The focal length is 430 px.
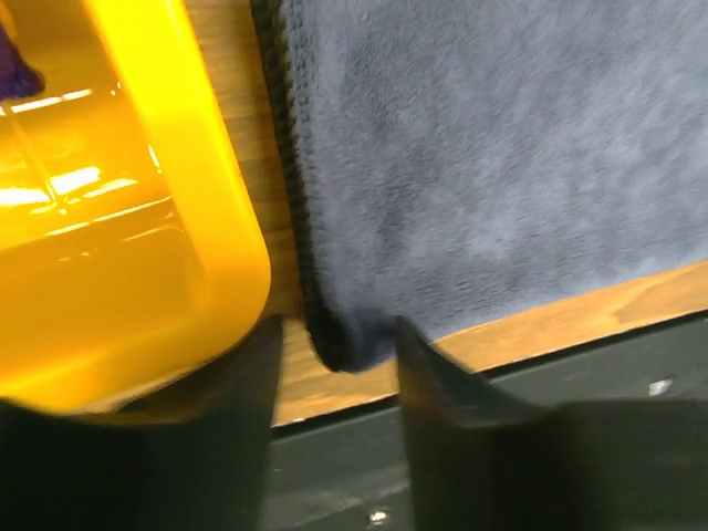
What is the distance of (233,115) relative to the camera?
12.5cm

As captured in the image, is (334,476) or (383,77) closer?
(383,77)

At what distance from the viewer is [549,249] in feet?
0.623

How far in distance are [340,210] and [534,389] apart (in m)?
0.162

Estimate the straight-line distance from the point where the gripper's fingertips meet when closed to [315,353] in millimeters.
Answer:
29

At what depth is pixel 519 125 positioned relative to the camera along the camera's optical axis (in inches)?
6.17

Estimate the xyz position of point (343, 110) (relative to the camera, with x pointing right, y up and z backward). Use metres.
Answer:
(-0.004, 0.050, -0.133)

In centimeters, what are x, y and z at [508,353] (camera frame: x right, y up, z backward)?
(7.6, -4.2, -21.7)

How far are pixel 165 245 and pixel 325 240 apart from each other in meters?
0.051

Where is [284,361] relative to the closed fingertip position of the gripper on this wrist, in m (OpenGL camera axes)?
(-0.022, -0.017, -0.024)

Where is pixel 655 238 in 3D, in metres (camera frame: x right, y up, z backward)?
(0.143, 0.016, -0.206)

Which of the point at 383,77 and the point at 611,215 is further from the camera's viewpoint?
the point at 611,215

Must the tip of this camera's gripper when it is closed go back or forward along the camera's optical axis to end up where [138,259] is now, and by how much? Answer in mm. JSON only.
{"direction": "back", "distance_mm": 25}

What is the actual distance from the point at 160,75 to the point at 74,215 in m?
0.070

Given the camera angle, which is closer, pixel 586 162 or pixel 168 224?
pixel 168 224

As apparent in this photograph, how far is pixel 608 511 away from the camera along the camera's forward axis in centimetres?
3.0

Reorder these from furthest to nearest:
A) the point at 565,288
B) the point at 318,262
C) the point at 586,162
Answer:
the point at 565,288 → the point at 586,162 → the point at 318,262

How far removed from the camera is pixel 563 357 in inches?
9.29

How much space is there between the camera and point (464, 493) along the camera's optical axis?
2.36 inches

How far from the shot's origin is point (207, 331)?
10.0cm

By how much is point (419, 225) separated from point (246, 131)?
0.071 metres

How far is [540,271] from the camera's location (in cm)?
19.4

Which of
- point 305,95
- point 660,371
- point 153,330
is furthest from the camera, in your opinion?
point 660,371

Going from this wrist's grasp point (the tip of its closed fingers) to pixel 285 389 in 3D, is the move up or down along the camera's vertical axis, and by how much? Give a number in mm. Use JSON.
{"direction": "down", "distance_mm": 31}

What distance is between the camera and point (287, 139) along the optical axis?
131 millimetres

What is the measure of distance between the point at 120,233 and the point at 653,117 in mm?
204
